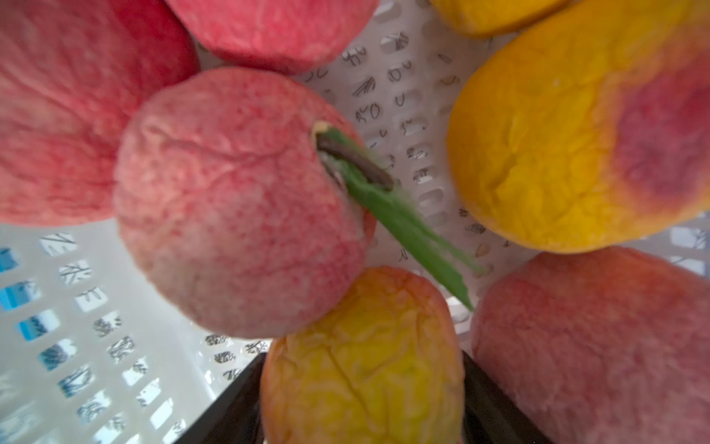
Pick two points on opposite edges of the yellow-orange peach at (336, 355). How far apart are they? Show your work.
Physical span: about 5.6 cm
Edges: (267, 355), (462, 355)
Span in pixels = 462 - 267 = 195 px
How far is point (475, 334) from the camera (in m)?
0.092
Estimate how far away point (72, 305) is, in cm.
8.7
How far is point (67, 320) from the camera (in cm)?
8.5
